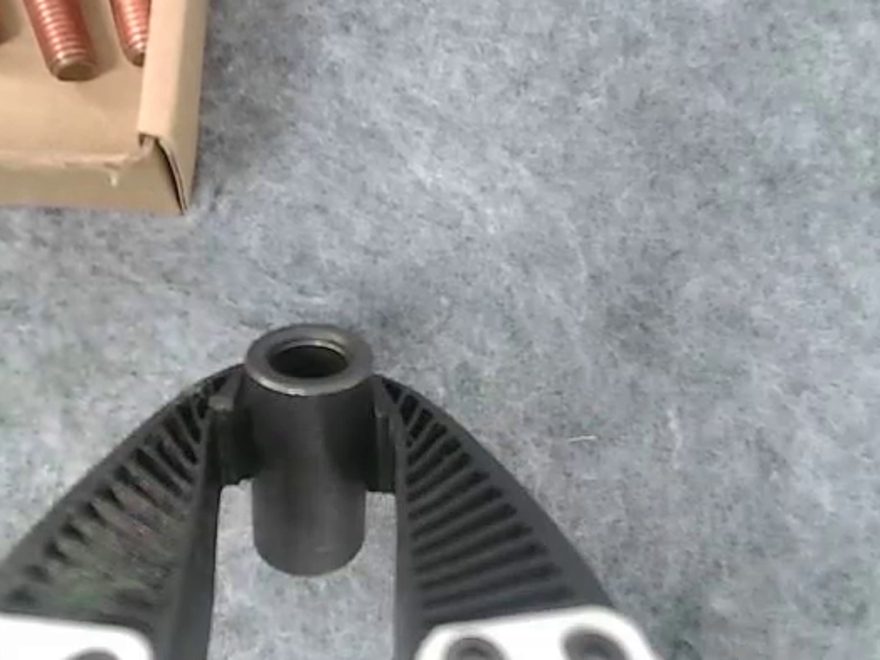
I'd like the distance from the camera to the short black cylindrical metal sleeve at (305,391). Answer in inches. About 4.4 inches from the camera.
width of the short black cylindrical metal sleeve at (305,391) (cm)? 1.8 centimeters, roughly.
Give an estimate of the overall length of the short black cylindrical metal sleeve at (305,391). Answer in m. It measures roughly 0.041 meters.
